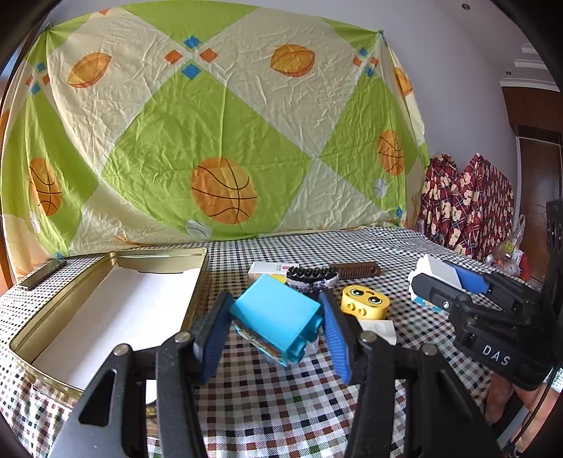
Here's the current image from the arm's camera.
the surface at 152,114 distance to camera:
0.360 m
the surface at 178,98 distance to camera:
0.372 m
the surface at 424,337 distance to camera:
0.184 m
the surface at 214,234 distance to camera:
0.516 m
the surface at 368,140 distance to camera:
0.564 m
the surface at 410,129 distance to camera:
0.625 m
